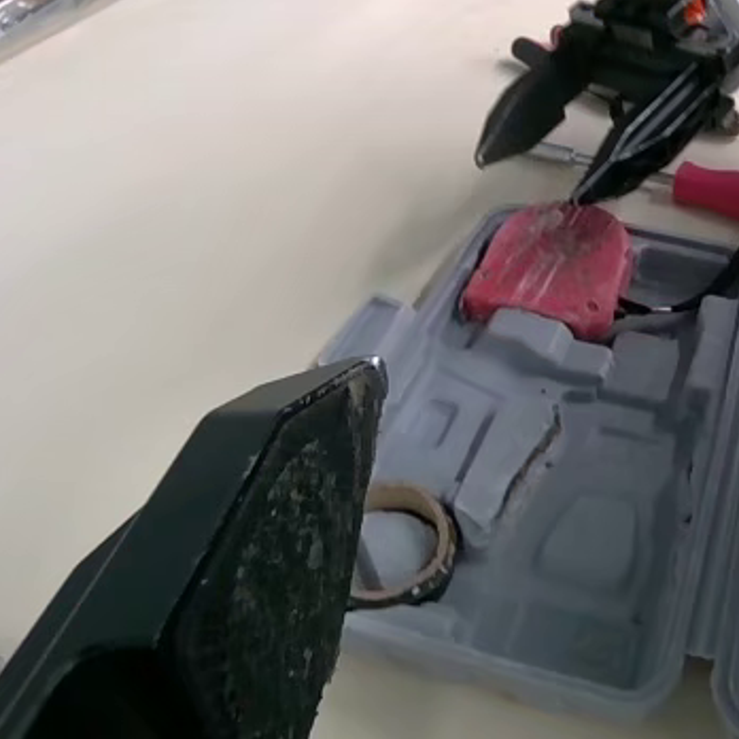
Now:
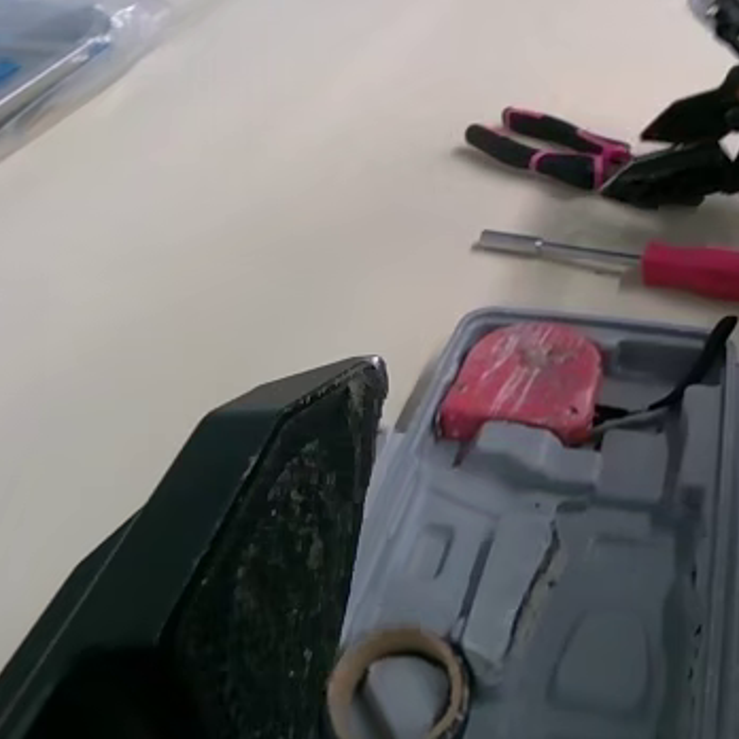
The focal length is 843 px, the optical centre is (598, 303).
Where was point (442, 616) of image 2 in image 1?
[438, 480]
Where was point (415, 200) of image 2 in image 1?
[455, 104]
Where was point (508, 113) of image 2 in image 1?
[557, 31]
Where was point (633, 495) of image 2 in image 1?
[640, 394]
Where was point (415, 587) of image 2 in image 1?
[414, 451]
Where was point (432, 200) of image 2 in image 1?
[472, 105]
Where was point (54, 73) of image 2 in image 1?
out of view
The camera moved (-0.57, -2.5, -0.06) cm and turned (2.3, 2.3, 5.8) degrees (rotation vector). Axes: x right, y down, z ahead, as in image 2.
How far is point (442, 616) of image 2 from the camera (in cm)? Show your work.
In image 1: (438, 480)
Lens distortion: small
With the camera's turn undone = (438, 480) rotated by (-2.3, -2.3, -5.8) degrees = (422, 535)
Disparity in y = 535 − 616 = -81 px
Pixels from centre = 535 − 303 = 232 px
Depth = (focal length × move down − pixels from centre × move ahead) ÷ disparity = (843 × (-2.5) − 232 × (-0.06)) ÷ (-81) = (-2107.5 − (-13.92)) ÷ (-81) = -2093.58 ÷ (-81) = 25.8 cm
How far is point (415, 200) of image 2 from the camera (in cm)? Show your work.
In image 1: (455, 104)
Lens distortion: small
With the camera's turn undone = (455, 104) rotated by (-2.3, -2.3, -5.8) degrees = (404, 155)
Disparity in y = 155 − 200 = -45 px
Pixels from centre = 155 − 303 = -148 px
Depth = (focal length × move down − pixels from centre × move ahead) ÷ disparity = (843 × (-2.5) − (-148) × (-0.06)) ÷ (-45) = (-2107.5 − 8.88) ÷ (-45) = -2116.38 ÷ (-45) = 47.0 cm
